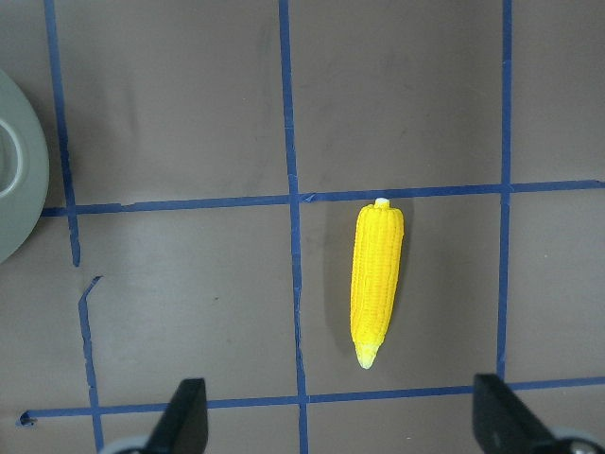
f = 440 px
* **true width of the corn (millimetres):** 50
* **the corn tip-to-tip length (millimetres):** 191
* **the corn depth estimate (millimetres):** 459
